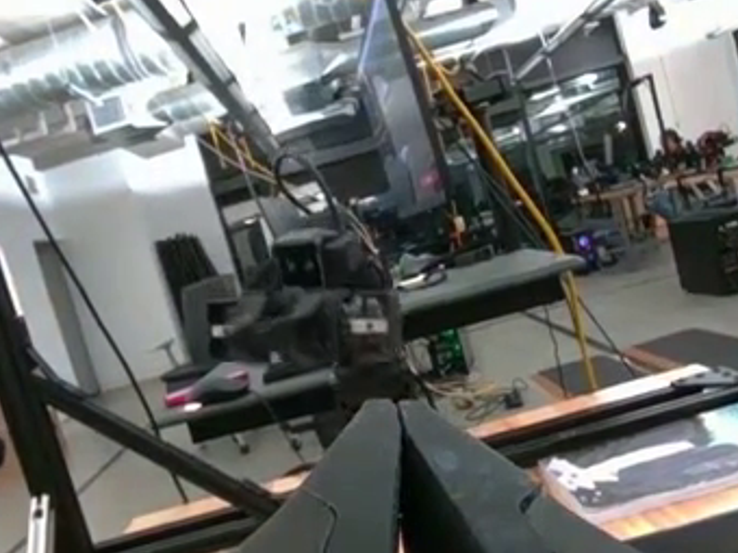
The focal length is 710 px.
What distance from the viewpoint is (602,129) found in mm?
5484

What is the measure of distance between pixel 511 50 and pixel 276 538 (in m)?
5.702

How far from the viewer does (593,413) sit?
788mm

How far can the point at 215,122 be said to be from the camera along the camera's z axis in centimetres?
494.9

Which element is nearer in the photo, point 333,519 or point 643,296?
point 333,519

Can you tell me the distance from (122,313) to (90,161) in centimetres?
109.5

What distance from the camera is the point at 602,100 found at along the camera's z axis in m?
5.463

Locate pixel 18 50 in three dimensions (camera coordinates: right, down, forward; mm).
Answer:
(-2114, -1359, 4182)

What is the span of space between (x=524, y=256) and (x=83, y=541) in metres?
0.933

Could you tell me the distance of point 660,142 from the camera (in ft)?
17.599

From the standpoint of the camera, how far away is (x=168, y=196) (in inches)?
194.37

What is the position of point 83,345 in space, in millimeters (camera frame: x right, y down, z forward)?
(-1878, 457, 4523)

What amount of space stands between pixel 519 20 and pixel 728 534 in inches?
208.33

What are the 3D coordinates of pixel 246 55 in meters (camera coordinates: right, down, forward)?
(-0.805, -1.441, 4.616)

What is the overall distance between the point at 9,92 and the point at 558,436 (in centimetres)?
440.1

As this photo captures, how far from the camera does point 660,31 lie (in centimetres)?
529.9

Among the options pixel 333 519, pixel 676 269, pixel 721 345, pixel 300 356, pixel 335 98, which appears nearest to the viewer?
pixel 333 519

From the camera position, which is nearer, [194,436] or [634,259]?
[194,436]

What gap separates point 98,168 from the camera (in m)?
4.907

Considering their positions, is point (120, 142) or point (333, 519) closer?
point (333, 519)

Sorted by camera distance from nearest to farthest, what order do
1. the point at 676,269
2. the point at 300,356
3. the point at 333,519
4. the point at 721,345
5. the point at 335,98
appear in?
the point at 333,519
the point at 300,356
the point at 721,345
the point at 335,98
the point at 676,269

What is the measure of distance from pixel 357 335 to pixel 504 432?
298 mm

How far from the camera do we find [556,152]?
5.522 meters
